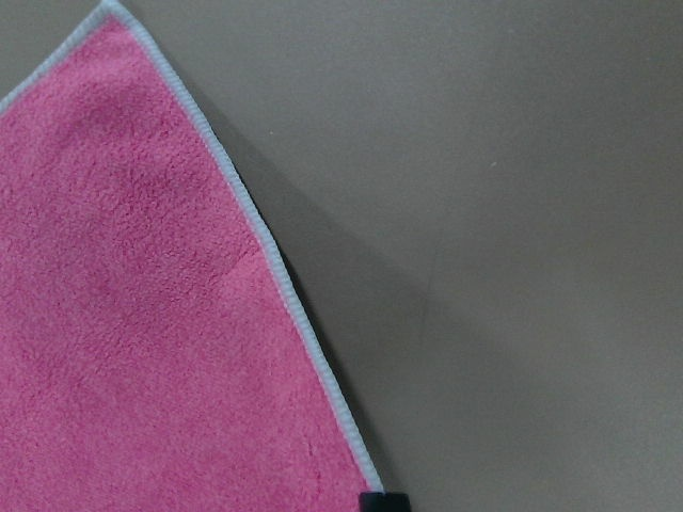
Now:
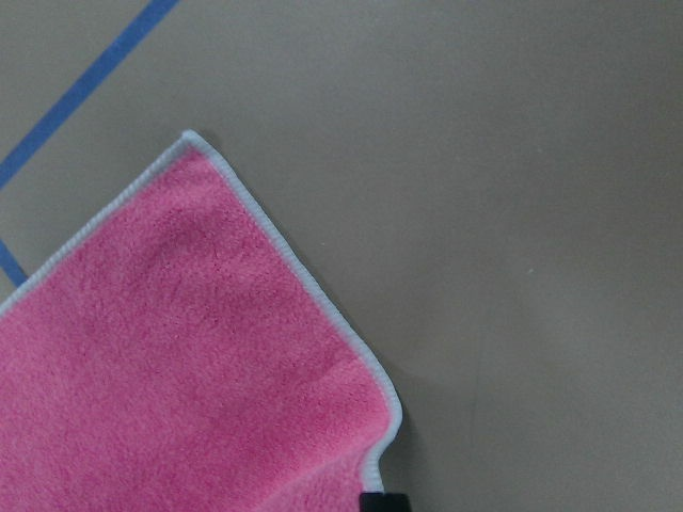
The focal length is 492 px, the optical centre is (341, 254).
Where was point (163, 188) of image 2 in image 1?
[80, 61]
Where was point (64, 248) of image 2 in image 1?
out of view
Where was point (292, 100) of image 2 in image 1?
out of view
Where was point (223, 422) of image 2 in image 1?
[135, 318]
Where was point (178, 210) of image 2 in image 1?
[94, 84]
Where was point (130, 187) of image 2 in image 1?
[45, 61]
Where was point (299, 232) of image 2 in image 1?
[221, 108]
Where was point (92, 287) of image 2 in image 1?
[1, 172]
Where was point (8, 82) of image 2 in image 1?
out of view
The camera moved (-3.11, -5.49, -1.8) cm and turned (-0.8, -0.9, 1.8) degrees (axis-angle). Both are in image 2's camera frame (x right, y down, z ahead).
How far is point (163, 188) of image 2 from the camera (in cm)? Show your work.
Match in image 1: (80, 61)
Lens distortion: small
Corrected for the turn = (80, 61) rotated by (0.8, 0.9, -1.8) degrees = (82, 63)
Shift in y = 63 - 188 = -125 px
Pixels from centre = 63 - 254 = -191 px
Depth = (focal length · move down - pixels from centre · move ahead) / shift = (492 · (-5.49) - (-191) · (-1.8)) / (-125) = (-2701.08 - 343.8) / (-125) = -3044.88 / (-125) = 24.4 cm
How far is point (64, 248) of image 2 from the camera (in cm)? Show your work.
Match in image 1: out of view, so can't triangulate
Estimated depth ≈ 25.7 cm
